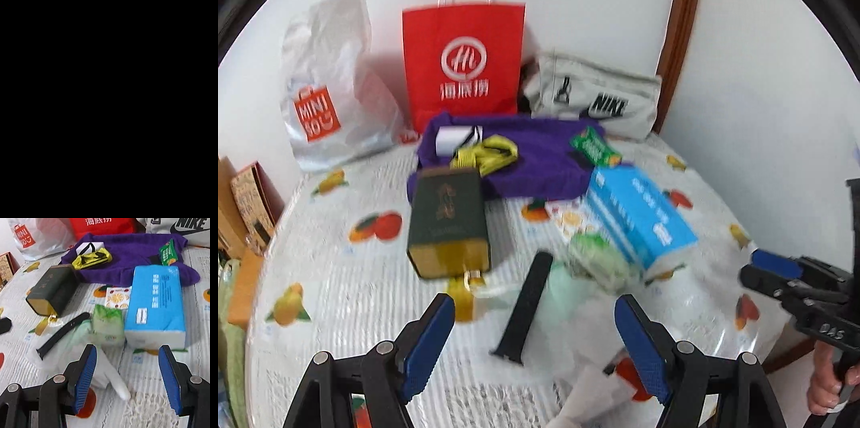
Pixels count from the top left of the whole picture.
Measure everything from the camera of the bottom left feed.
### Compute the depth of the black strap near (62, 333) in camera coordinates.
About 291 mm from the camera.

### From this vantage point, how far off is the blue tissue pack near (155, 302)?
Around 242 mm.

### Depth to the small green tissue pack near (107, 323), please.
It's roughly 266 mm from the lens.

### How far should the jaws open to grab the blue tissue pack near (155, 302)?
85 mm or so.

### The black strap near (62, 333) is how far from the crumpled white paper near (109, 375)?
Just about 133 mm.

